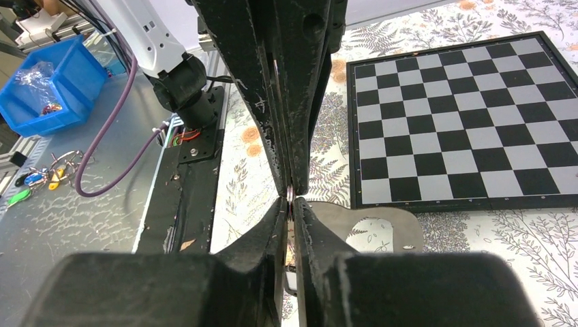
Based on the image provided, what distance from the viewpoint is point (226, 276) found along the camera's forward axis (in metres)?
0.037

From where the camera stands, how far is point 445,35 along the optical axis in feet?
1.838

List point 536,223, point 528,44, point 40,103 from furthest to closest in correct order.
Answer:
point 40,103 → point 528,44 → point 536,223

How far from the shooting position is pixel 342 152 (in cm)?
45.8

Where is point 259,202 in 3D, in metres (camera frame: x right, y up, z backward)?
(-0.049, -0.054, -0.444)

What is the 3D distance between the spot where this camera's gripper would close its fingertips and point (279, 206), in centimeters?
2.3

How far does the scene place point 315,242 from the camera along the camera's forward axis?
0.087m

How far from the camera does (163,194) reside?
49.9 centimetres

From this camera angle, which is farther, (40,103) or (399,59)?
(40,103)

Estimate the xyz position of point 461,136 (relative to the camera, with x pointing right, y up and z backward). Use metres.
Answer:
(0.230, 0.041, -0.397)

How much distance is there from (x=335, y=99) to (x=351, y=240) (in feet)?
0.872

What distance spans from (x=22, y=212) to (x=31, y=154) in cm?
18.5

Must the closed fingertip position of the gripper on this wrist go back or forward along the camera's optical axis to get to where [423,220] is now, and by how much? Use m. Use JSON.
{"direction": "forward", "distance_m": 0.215}

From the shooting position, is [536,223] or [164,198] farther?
[164,198]

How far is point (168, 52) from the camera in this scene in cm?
44.4

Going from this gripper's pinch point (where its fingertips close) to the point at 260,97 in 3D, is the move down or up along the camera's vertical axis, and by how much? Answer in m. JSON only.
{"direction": "up", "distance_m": 0.046}

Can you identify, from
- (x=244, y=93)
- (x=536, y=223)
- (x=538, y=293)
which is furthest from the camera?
(x=536, y=223)

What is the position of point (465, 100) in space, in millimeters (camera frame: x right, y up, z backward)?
(256, 98, -430)

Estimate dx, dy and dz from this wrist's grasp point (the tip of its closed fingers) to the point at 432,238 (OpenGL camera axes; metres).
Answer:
(0.169, -0.067, -0.201)

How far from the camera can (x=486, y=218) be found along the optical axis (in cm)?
34.7

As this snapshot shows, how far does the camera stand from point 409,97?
462 mm

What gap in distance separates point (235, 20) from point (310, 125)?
5.6cm

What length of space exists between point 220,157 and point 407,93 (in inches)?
12.99

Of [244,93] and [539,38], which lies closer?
[244,93]

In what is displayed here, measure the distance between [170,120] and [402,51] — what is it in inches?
19.28

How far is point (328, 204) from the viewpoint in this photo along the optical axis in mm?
412
